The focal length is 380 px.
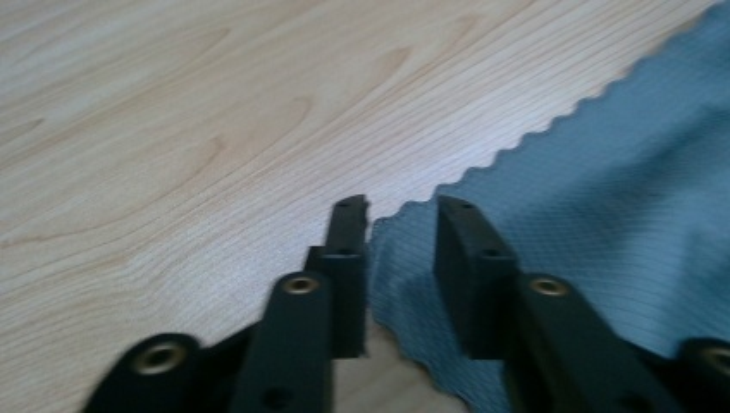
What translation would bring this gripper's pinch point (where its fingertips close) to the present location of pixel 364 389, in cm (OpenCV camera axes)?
(-1.0, 5.1, 0.6)

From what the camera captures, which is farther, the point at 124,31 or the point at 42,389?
the point at 124,31

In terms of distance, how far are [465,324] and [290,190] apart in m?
0.094

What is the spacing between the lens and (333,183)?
14.9 cm

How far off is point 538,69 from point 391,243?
104mm

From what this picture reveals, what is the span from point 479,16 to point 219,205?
5.72 inches

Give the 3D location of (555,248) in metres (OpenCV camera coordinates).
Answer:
(0.057, 0.012, 0.111)

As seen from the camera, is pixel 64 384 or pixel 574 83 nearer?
pixel 64 384

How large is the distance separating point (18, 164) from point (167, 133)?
71 mm

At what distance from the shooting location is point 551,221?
0.386 ft

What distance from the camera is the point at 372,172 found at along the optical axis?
14.9cm

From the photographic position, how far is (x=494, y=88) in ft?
0.518

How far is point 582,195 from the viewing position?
0.399 feet

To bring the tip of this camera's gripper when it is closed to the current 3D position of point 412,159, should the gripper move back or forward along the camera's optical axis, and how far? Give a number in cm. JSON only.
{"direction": "forward", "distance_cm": 3.6}

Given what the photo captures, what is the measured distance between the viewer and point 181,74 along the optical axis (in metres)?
0.180

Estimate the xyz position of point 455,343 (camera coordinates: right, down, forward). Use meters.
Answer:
(0.025, 0.037, 0.102)

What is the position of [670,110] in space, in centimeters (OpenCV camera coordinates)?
(11.2, -3.5, 13.6)

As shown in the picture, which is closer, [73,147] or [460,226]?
[460,226]

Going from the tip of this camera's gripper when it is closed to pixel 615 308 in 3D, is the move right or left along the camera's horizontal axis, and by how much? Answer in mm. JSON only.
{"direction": "right", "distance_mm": 56}

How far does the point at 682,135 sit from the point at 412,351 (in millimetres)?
119

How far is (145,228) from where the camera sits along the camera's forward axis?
0.492 ft

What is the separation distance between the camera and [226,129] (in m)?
0.165

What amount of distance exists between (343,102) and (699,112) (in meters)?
0.133

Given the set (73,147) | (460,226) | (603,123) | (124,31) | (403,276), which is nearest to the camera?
(460,226)

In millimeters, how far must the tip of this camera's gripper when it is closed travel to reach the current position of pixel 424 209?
19

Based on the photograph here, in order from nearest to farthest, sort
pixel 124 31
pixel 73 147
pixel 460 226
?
pixel 460 226, pixel 73 147, pixel 124 31

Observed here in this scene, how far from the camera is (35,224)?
0.156m
